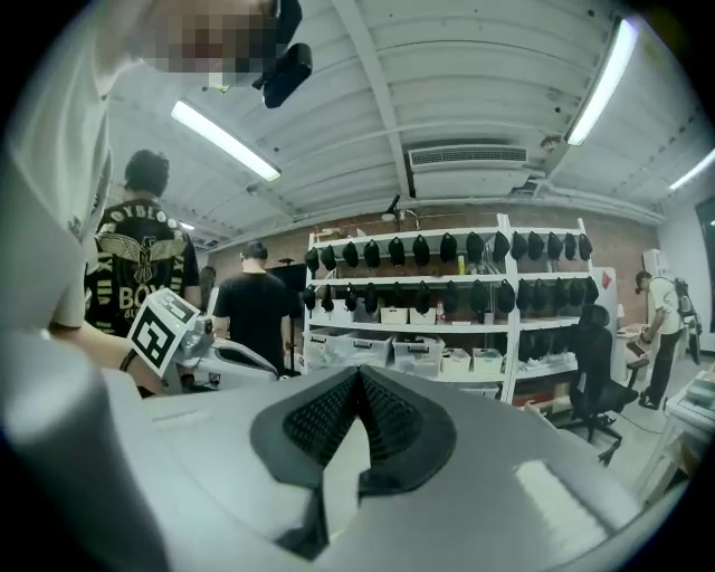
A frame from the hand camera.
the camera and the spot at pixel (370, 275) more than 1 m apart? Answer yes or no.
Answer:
Yes.
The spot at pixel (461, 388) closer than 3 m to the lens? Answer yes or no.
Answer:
Yes.
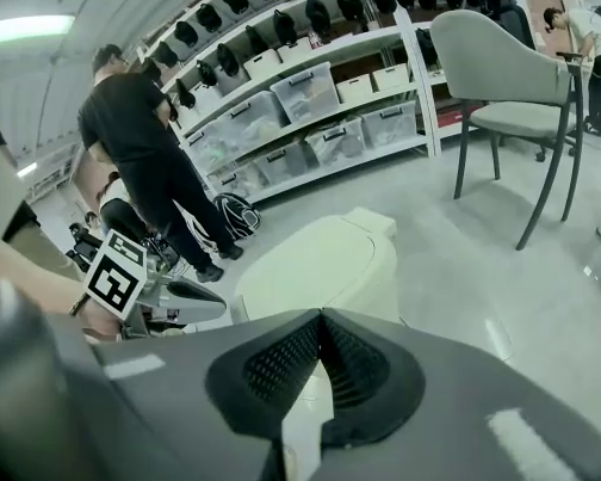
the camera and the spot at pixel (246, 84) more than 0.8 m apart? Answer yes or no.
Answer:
Yes.
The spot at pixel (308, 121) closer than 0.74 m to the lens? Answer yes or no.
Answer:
No.
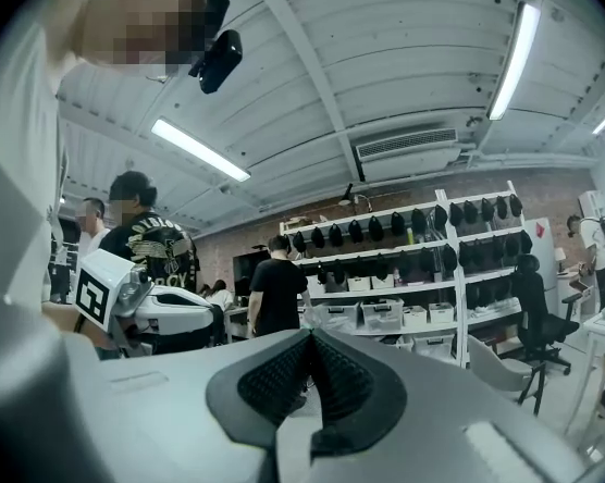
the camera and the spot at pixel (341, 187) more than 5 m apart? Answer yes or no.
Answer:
No.
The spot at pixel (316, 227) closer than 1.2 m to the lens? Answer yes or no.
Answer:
No.
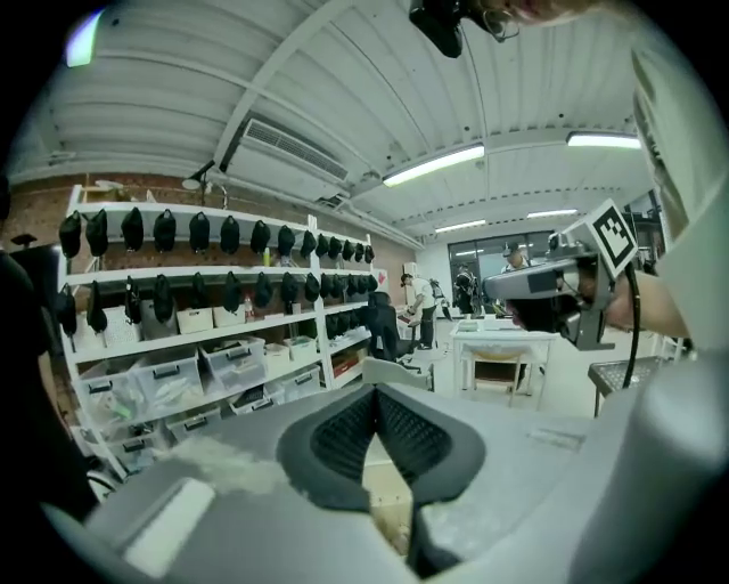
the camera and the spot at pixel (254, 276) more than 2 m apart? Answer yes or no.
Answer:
No.
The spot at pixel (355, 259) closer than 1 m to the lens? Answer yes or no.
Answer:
No.
